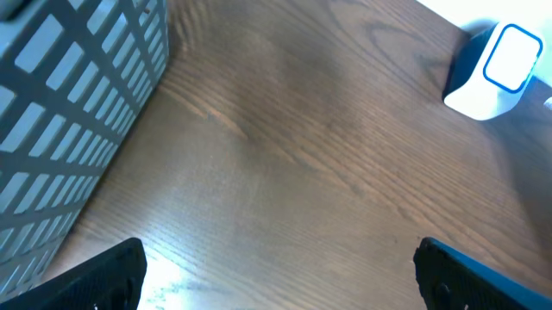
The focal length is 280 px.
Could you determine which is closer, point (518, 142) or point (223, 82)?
point (223, 82)

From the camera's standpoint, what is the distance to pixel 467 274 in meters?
0.068

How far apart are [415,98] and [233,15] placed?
0.306 meters

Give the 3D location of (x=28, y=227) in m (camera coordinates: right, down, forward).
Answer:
(-0.170, 0.049, 0.189)

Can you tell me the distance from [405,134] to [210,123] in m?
0.292

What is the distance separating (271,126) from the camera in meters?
0.386

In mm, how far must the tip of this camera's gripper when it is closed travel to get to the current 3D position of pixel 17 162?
143

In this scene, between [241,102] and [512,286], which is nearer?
[512,286]

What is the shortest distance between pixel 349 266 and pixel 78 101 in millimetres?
357

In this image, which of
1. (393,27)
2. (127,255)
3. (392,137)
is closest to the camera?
(127,255)

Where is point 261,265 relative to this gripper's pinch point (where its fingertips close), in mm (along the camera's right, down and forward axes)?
(-20, 107, 262)

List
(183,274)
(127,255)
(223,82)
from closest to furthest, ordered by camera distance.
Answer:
(127,255) < (183,274) < (223,82)

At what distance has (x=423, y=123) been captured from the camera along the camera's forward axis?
17.32 inches

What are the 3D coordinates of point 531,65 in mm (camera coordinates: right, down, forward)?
(365, -131, 399)

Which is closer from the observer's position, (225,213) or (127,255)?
(127,255)

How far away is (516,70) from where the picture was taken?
398 mm

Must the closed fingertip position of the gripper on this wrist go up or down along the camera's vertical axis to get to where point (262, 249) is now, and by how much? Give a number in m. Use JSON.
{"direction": "down", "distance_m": 0.087}

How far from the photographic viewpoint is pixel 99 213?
32.6cm

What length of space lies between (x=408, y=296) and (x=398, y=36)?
0.399 m

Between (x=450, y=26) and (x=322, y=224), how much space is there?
1.343 ft

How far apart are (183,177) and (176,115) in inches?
3.18

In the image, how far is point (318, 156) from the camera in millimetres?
395

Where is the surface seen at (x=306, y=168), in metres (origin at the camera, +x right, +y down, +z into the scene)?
(0.039, 0.018, 0.388)

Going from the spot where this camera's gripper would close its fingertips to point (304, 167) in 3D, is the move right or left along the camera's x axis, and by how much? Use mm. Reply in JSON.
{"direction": "right", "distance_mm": 38}

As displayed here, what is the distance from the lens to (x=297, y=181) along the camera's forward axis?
38.3cm

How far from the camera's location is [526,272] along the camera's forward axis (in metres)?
0.442

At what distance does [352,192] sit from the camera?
398mm
